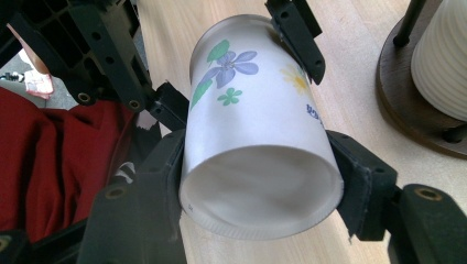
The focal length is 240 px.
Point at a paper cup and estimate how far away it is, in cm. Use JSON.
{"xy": [261, 186], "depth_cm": 7.0}
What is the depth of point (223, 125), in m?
0.06
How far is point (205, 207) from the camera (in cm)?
7.2
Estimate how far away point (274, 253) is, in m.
0.17
